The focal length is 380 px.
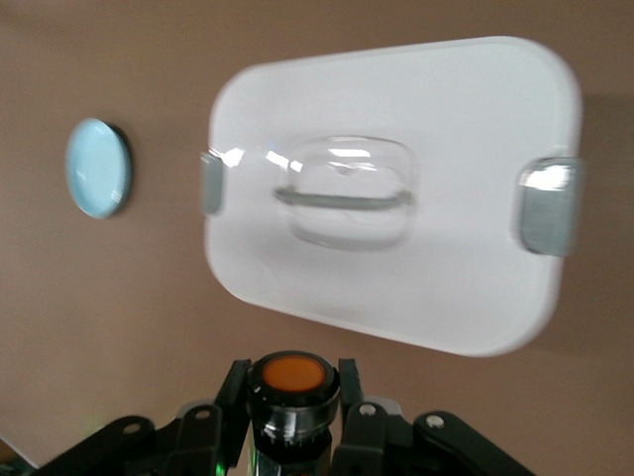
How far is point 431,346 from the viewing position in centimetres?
31.0

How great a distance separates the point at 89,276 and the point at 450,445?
34.57 inches

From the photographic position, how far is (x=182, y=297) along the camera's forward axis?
665 millimetres

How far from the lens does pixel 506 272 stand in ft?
0.905

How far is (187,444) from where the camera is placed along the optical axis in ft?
0.325

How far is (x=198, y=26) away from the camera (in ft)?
1.999

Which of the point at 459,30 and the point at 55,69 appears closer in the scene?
the point at 459,30

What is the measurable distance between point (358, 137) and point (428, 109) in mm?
61

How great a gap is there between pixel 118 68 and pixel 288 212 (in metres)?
0.577

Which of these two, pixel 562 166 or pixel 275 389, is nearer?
pixel 275 389

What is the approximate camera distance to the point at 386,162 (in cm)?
31.5

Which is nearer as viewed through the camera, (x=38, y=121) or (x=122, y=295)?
(x=122, y=295)

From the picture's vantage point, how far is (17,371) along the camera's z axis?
3.273ft

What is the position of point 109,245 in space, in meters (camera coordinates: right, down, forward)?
(-0.420, 0.012, 0.763)

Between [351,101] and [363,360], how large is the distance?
0.332 metres

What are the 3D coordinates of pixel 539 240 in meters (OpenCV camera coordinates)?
(0.151, 0.001, 0.261)

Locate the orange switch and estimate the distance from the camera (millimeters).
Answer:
[293, 381], 143 millimeters

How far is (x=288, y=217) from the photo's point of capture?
1.202 feet
